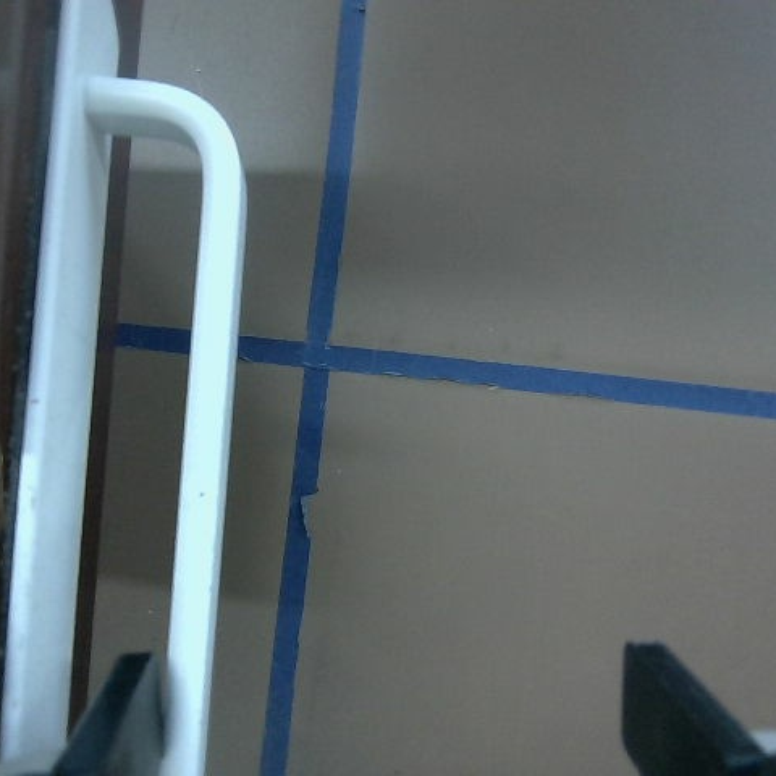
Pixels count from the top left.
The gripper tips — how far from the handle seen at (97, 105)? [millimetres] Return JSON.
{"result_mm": 128}

